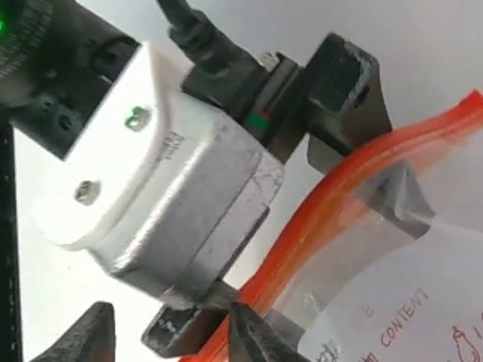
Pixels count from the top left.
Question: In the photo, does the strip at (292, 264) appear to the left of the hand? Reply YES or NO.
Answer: NO

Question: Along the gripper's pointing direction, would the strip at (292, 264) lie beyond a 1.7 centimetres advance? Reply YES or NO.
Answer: YES

